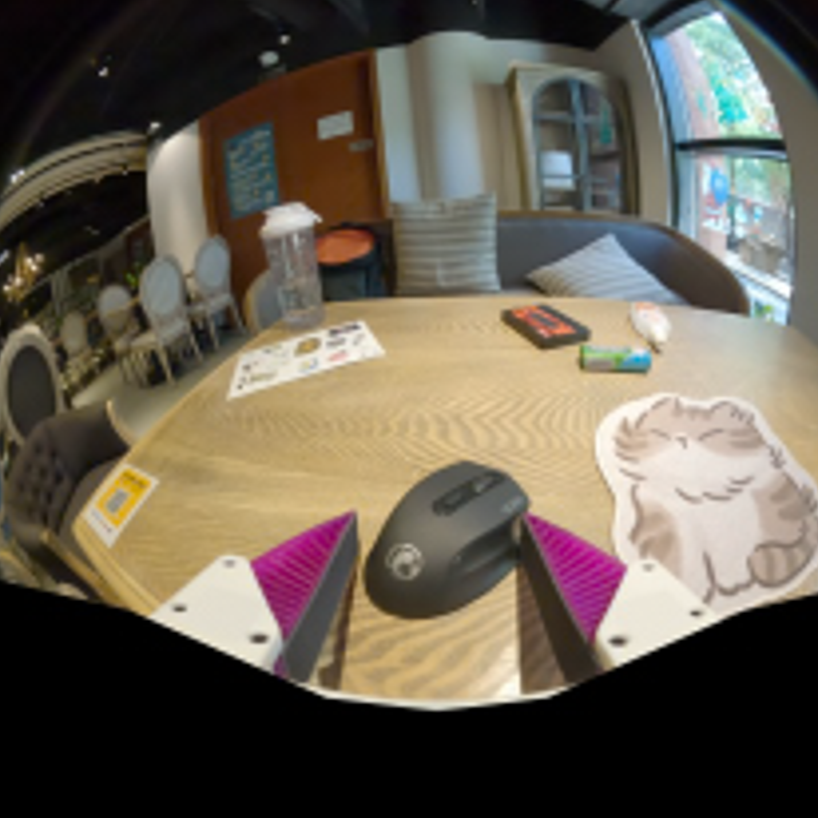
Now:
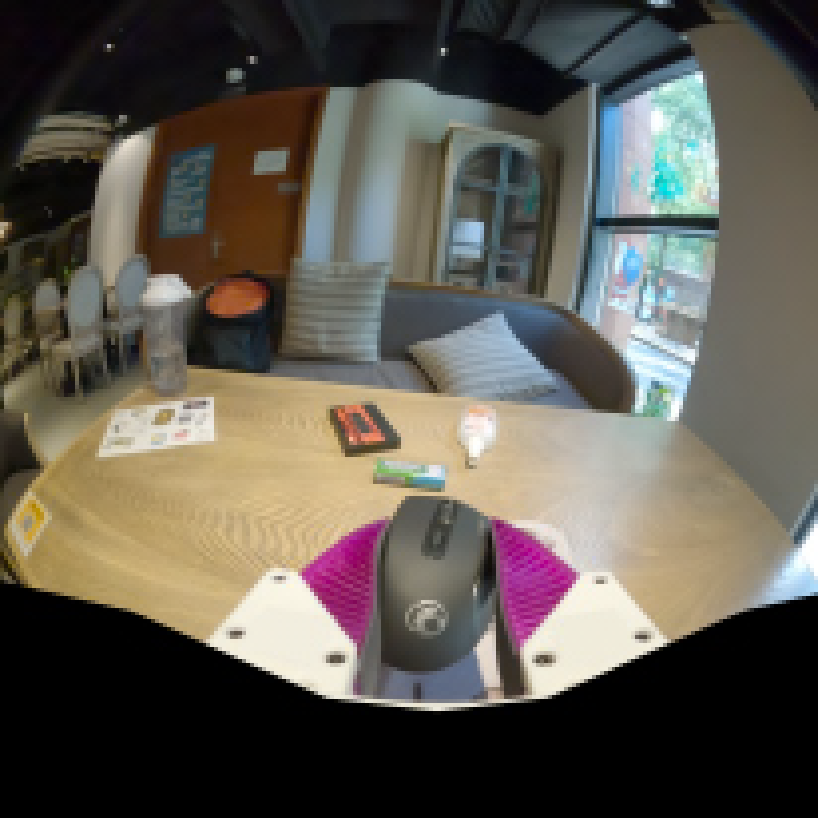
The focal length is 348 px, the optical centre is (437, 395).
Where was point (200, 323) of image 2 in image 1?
hidden
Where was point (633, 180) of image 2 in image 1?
[699, 105]
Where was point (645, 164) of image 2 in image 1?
[705, 91]
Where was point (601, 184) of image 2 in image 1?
[672, 109]
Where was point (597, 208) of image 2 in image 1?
[674, 132]
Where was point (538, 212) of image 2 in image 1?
[616, 140]
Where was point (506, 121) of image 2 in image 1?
[563, 56]
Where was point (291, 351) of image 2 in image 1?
[410, 289]
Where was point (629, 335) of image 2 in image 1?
[728, 255]
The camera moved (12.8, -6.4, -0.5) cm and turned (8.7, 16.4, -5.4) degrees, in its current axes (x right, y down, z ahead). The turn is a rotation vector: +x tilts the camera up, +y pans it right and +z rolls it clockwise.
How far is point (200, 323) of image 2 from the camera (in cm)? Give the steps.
In image 1: hidden, so can't triangulate
Depth by eye ≈ 116.7 cm
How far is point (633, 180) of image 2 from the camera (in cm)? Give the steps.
In image 1: (699, 105)
Lens distortion: too large to triangulate
Depth by eye ≈ 147.3 cm
